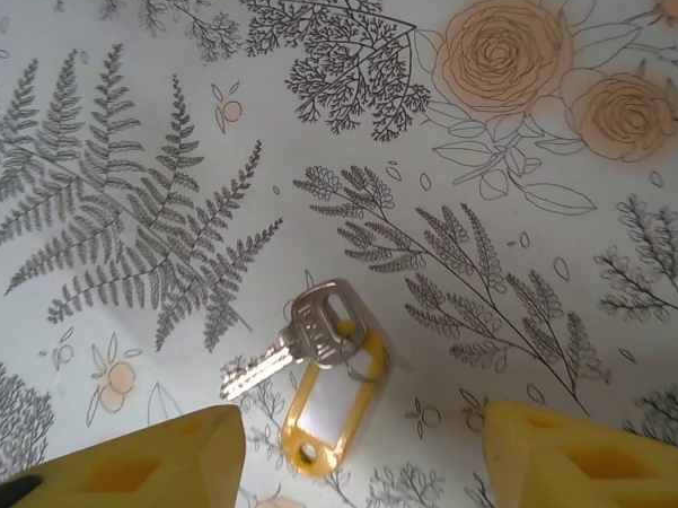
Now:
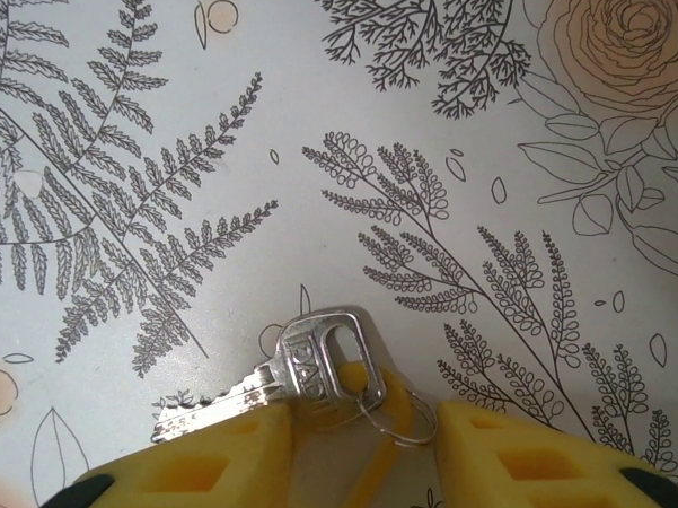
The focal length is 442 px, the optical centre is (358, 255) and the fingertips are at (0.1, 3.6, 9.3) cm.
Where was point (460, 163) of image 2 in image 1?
[396, 169]
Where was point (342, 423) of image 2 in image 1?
[343, 362]
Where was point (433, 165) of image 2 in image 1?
[378, 174]
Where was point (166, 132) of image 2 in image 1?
[207, 189]
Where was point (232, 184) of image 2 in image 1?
[252, 213]
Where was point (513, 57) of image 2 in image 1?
[418, 94]
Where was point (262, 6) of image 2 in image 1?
[255, 99]
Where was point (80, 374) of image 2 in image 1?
[172, 356]
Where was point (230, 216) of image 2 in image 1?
[254, 233]
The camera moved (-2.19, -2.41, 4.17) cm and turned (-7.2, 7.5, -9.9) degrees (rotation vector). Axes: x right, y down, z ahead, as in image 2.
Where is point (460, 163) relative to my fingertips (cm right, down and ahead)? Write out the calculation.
Same point in image 1: (396, 169)
Lens distortion: small
Corrected for the turn = (396, 169) rotated by (7.2, -7.5, 9.9) degrees = (358, 113)
Disparity in x = 358 - 460 = -102 px
Pixels from centre = 358 - 358 = 0 px
Depth = (focal length * move right - pixels from centre * move ahead) / disparity = (442 * (-2.19) - 0 * 4.17) / (-102) = (-967.98 - 0) / (-102) = -967.98 / (-102) = 9.5 cm
Right of the camera = (x - centre x) * depth / focal length = (460 - 358) * 9.5 / 442 = 2.2 cm
Down from the camera = (y - centre y) * depth / focal length = (163 - 255) * 9.5 / 442 = -2.0 cm
From the fingertips = (right, down, depth) - fingertips = (2.2, -2.0, 9.5) - (0.1, 3.6, 9.3) = (2.1, -5.6, 0.2) cm
Between the fingers? no
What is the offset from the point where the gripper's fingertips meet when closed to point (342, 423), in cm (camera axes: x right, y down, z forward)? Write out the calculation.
Same point in image 1: (343, 362)
Lens distortion: small
Corrected for the turn = (343, 362) rotated by (7.2, -7.5, 9.9) degrees = (272, 297)
Disparity in y = 297 - 423 = -126 px
Pixels from centre = 297 - 255 = 42 px
Depth = (focal length * move down - pixels from centre * move ahead) / disparity = (442 * (-2.41) - 42 * 4.17) / (-126) = (-1065.22 - 175.14) / (-126) = -1240.36 / (-126) = 9.8 cm
Right of the camera = (x - centre x) * depth / focal length = (342 - 358) * 9.8 / 442 = -0.4 cm
Down from the camera = (y - centre y) * depth / focal length = (423 - 255) * 9.8 / 442 = 3.7 cm
From the fingertips = (right, down, depth) - fingertips = (-0.4, 3.7, 9.8) - (0.1, 3.6, 9.3) = (-0.5, 0.1, 0.5) cm
Between the fingers? yes
